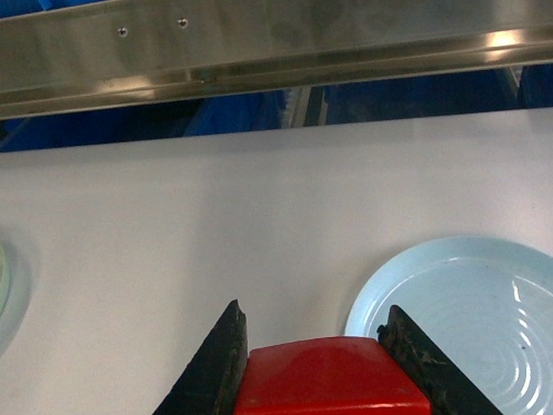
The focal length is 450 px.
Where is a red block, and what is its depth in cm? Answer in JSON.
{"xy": [325, 406], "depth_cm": 7.1}
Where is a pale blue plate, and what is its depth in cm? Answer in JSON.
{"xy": [523, 324], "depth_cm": 30.7}
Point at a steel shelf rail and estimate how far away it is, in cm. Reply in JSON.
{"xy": [451, 6], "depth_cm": 32.5}
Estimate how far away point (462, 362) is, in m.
0.301
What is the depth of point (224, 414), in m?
0.070
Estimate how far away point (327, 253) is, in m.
0.382
